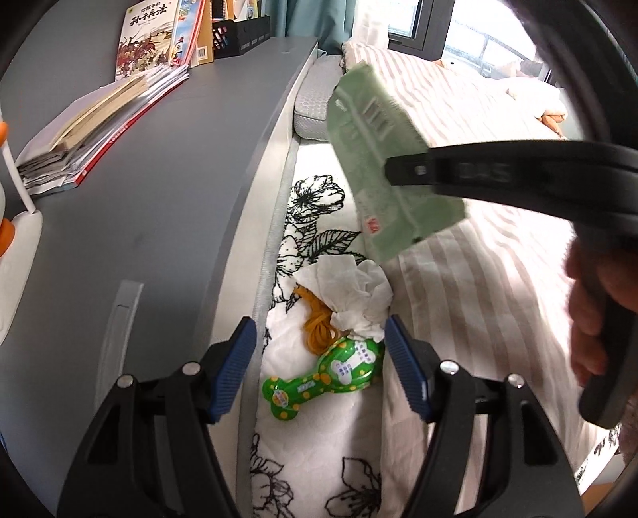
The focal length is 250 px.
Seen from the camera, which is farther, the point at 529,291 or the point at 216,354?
the point at 529,291

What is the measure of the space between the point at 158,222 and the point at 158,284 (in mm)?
47

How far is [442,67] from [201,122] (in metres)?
0.69

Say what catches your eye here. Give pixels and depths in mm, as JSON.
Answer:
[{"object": "quilted white sheet", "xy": [319, 438], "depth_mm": 153}, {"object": "crumpled white tissue", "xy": [351, 295], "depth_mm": 183}, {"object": "glossy green plastic toy", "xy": [331, 375], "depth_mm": 169}]

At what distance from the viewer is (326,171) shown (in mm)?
305

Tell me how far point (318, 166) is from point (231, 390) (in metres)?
0.30

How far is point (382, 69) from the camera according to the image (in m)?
0.42

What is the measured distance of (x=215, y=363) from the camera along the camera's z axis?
0.255 feet

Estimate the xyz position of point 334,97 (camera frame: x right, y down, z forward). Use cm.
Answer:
(1.2, -13.9, 17.8)

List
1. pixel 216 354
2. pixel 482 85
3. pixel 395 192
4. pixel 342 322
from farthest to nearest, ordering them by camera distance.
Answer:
pixel 482 85 → pixel 342 322 → pixel 395 192 → pixel 216 354

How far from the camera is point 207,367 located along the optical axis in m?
0.07

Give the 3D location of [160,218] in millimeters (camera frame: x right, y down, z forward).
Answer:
(-105, -27, 134)

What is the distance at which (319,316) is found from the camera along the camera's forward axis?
0.19 m

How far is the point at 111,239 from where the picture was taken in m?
0.12

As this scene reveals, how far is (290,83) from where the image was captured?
0.921ft

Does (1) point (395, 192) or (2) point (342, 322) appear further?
(2) point (342, 322)

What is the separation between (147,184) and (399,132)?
0.19 metres

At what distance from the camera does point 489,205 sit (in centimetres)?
23.1
